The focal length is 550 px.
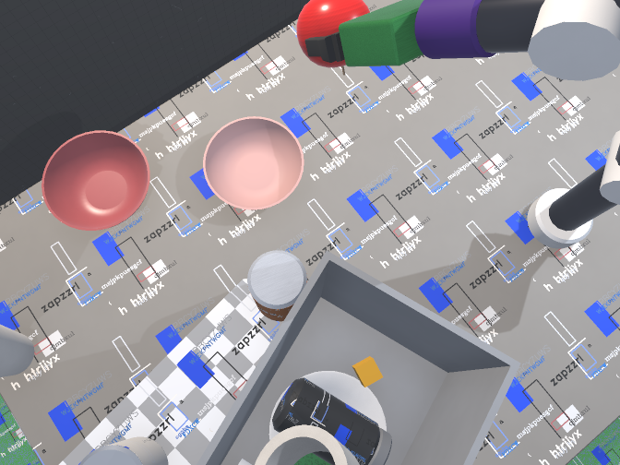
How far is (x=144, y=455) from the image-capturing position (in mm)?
590

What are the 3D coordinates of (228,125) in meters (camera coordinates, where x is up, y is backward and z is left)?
(0.145, -0.750, 0.111)

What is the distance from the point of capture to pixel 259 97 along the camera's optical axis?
0.804 meters

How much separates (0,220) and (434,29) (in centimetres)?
61.8

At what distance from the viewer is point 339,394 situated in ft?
2.235

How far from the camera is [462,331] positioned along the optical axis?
496mm

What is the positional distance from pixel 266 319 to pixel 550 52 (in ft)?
1.542

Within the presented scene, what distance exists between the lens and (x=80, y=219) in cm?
73.1

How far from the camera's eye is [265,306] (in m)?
0.602

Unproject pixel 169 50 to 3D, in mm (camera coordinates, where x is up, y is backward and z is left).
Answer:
(269, -817, 207)

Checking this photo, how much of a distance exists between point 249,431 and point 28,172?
51.4cm

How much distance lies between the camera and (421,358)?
0.702m

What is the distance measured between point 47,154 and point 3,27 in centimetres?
25.9

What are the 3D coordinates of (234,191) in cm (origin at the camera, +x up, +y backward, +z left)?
(5.6, -75.6, 10.3)

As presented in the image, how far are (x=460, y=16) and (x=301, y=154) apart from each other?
13.88 inches

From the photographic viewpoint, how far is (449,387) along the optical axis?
65.0 centimetres

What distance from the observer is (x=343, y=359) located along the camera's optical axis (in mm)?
700

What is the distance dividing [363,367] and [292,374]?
98mm
